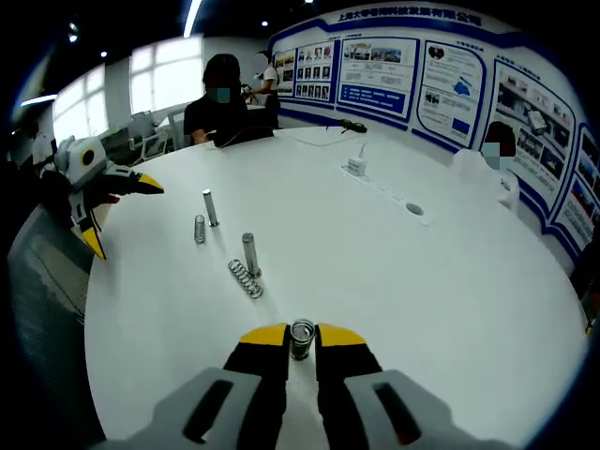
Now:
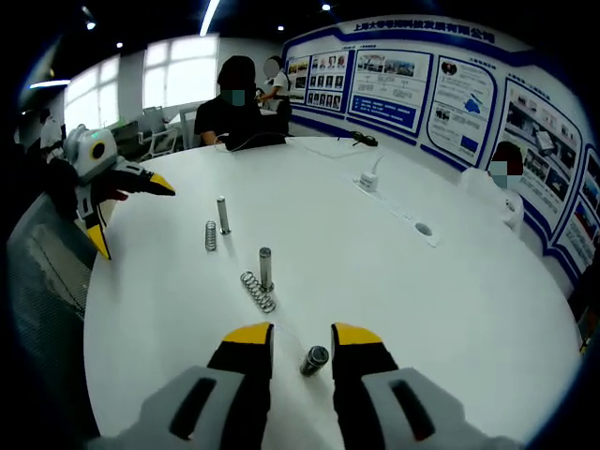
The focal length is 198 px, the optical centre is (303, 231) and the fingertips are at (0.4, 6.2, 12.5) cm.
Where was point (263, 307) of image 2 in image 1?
[250, 293]
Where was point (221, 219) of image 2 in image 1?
[209, 212]
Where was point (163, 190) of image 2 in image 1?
[152, 189]
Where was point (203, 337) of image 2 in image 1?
[202, 333]
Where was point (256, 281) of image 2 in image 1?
[243, 268]
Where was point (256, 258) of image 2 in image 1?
[241, 245]
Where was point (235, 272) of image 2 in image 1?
[224, 262]
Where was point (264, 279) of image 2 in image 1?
[251, 266]
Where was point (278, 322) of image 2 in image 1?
[266, 306]
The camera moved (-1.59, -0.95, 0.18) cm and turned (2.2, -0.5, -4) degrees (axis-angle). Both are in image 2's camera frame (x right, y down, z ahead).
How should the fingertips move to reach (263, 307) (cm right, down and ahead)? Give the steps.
Same point in image 1: (250, 293)
Lens distortion: small
Corrected for the turn = (250, 293) rotated by (-2.2, 0.5, 4) degrees = (247, 297)
Shift in x = 247 − 263 = -16 px
Pixels from centre = 247 − 303 = -56 px
Depth = (focal length × move right − pixels from centre × move ahead) / shift = (198 × (-1.59) − (-56) × 0.18) / (-16) = (-314.82 − (-10.08)) / (-16) = -304.74 / (-16) = 19.0 cm
Right of the camera ≈ -4.2 cm
Down from the camera ≈ 7.8 cm
From the fingertips = (right, down, depth) − fingertips = (-4.2, 7.8, 19.0) − (0.4, 6.2, 12.5) = (-4.6, 1.6, 6.5) cm
Between the fingers? no
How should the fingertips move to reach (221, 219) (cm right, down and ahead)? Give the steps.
Same point in image 1: (209, 212)
Lens distortion: small
Corrected for the turn = (209, 212) rotated by (-2.2, 0.5, 4) degrees = (213, 213)
Shift in x = 213 − 221 = -8 px, too small to triangulate
Depth ≈ 26.2 cm
Right of the camera ≈ -11.5 cm
Down from the camera ≈ -1.6 cm
From the fingertips = (right, down, depth) − fingertips = (-11.5, -1.6, 26.2) − (0.4, 6.2, 12.5) = (-11.9, -7.8, 13.7) cm
Between the fingers? no
